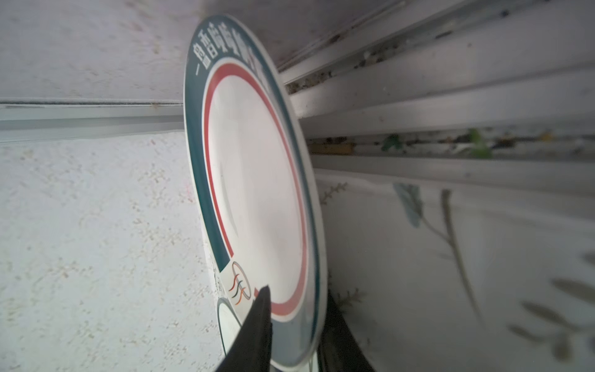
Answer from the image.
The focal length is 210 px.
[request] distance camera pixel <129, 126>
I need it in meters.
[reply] around 0.253 meters
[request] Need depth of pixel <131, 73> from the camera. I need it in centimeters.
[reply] around 15.8 centimeters
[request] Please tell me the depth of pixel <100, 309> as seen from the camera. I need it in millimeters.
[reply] around 285 millimeters
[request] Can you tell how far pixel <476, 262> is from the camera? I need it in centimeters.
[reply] around 4.7 centimeters
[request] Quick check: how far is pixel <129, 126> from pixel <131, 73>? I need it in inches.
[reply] around 4.8 inches
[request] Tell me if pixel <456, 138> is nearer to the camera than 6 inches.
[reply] yep
